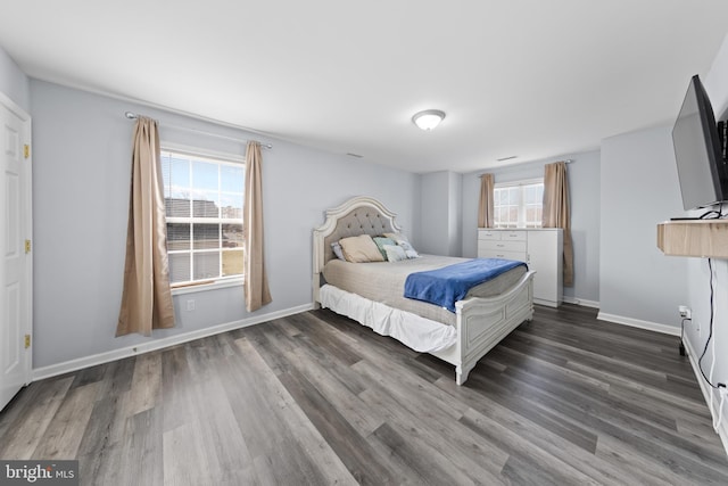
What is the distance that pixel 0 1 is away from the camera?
1.31 m

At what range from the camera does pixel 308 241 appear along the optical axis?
365 centimetres

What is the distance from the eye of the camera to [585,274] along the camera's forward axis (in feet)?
12.7

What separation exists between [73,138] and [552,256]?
5.59 meters

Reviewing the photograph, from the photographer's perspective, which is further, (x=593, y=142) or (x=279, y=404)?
(x=593, y=142)

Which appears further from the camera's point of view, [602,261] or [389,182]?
[389,182]

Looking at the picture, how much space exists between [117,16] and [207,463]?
2422 millimetres

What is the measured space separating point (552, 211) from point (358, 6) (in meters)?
4.13

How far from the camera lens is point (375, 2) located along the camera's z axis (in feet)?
4.30

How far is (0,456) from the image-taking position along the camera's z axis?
1.32 m

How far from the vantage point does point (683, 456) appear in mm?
1332

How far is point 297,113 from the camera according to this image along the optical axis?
101 inches

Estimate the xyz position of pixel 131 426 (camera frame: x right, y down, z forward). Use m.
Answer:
(-1.40, 1.10, 1.54)

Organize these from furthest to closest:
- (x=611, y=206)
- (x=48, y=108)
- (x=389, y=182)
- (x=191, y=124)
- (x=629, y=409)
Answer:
(x=389, y=182), (x=611, y=206), (x=191, y=124), (x=48, y=108), (x=629, y=409)

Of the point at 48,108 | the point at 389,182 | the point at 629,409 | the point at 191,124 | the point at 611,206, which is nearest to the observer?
the point at 629,409

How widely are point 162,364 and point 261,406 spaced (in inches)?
46.8

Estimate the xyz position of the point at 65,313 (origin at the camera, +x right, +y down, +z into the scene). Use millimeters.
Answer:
(-2457, 580, 2105)

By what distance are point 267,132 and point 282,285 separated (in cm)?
192

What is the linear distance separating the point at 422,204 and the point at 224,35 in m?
4.43

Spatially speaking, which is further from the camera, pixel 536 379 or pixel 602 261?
pixel 602 261

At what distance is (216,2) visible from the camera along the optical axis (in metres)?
1.32

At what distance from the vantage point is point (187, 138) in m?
2.67

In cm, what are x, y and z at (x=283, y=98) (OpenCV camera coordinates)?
(-72, -129, 229)
